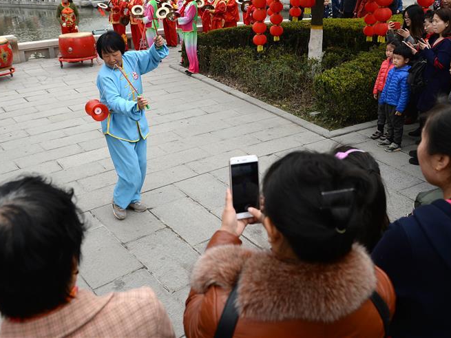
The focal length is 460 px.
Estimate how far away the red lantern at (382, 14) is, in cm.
718.8
